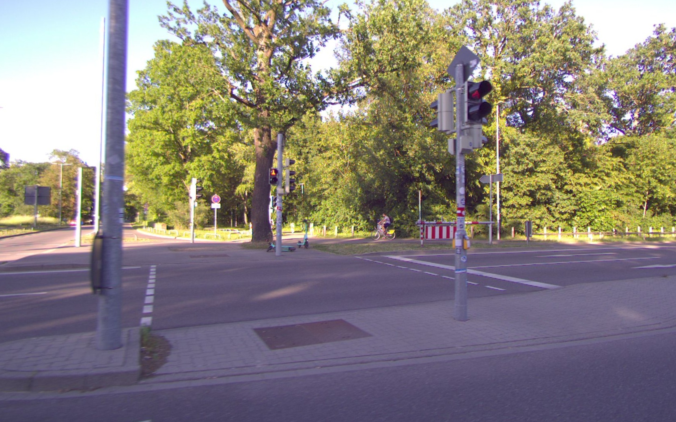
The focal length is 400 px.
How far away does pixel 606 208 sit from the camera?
116ft

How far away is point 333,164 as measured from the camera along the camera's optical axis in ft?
129

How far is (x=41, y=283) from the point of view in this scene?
803cm

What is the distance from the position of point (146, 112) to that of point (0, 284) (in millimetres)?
39189

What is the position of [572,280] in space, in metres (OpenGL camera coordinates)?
(5.27, -1.50, -8.82)

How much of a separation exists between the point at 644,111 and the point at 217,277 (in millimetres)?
50974

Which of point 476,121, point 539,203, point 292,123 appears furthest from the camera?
point 539,203

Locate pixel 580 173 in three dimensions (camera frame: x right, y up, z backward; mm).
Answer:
(22285, 3300, -35876)

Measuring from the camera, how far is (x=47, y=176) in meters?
78.1

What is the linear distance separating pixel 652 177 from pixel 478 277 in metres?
40.0

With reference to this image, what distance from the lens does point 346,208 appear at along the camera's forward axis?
1354 inches

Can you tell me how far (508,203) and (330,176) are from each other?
16466 millimetres

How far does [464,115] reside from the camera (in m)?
5.31

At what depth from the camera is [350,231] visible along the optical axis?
1225 inches

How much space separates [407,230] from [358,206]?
14.9 ft

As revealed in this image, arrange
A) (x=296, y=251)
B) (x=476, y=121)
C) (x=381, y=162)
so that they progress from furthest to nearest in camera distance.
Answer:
(x=381, y=162) > (x=296, y=251) > (x=476, y=121)

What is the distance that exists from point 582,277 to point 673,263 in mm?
5641

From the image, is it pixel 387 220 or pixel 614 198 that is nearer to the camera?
pixel 387 220

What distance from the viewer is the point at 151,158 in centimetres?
4569

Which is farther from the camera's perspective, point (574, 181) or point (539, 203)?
point (574, 181)

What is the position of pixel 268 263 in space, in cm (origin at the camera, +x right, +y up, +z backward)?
(-196, -144, -1139)

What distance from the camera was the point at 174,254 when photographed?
529 inches

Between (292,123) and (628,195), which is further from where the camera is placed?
(628,195)
